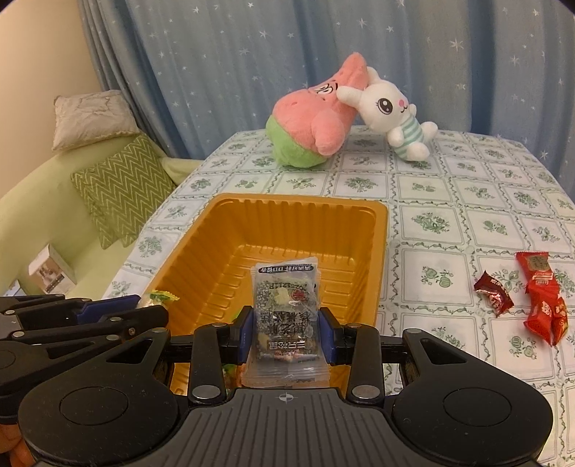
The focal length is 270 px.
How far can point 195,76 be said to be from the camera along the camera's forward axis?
0.918 metres

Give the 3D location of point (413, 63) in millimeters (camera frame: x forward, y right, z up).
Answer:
(552, 324, 445)

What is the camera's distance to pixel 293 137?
0.419 meters

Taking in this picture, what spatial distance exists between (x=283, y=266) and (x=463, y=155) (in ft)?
1.602

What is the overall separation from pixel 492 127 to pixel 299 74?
1.918 ft

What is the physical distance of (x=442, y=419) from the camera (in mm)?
41

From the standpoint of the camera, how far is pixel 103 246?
3.219 feet

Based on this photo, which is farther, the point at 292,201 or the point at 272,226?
the point at 272,226

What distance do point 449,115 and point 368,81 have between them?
27.0 centimetres

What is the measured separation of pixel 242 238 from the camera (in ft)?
1.153

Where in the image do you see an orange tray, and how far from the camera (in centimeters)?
[294,211], 30.8 centimeters

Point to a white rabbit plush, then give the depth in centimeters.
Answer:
[392,109], 39.3 centimeters

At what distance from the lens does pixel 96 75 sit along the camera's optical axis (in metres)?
1.042

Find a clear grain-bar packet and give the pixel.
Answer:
[285, 309]

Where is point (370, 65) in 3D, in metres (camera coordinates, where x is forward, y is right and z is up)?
(0.602, 0.220, 0.452)

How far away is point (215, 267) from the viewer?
315 millimetres

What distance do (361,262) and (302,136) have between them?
23.3 cm

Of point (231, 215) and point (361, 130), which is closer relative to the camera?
point (231, 215)

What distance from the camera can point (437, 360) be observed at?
0.069m

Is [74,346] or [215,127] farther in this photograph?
[215,127]
